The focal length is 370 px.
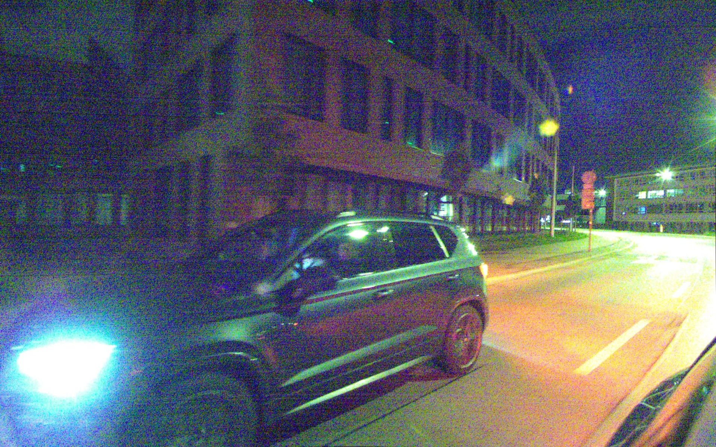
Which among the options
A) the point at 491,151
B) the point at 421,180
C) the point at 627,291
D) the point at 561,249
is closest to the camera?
the point at 627,291

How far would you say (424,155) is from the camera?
1938cm

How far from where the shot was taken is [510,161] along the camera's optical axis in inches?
1148

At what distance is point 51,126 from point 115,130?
12045 mm

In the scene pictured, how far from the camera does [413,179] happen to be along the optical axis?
21196 mm

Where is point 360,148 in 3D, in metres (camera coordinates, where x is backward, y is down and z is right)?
(-16.08, -2.98, 0.33)

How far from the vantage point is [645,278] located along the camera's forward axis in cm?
1008

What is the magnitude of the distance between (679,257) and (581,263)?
23.9ft

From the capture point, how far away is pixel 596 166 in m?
17.8

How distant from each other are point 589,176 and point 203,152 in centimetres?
1799

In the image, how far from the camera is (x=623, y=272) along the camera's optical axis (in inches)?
442

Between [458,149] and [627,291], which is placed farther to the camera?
[458,149]

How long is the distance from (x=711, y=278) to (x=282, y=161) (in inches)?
487

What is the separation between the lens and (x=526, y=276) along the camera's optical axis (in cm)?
1015

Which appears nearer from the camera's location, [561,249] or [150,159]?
[561,249]

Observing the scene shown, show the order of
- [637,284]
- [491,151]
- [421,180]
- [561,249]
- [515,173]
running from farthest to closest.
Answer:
[515,173], [491,151], [421,180], [561,249], [637,284]

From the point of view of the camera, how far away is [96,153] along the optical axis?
4915cm

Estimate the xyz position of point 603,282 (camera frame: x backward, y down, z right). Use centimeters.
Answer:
(-920, 153, 621)

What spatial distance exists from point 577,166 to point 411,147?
4926 centimetres

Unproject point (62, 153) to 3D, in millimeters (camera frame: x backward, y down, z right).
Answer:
(-43934, -7563, -34536)

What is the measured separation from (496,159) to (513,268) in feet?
57.1

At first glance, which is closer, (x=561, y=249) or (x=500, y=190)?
(x=561, y=249)

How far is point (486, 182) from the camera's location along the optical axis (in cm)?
2499
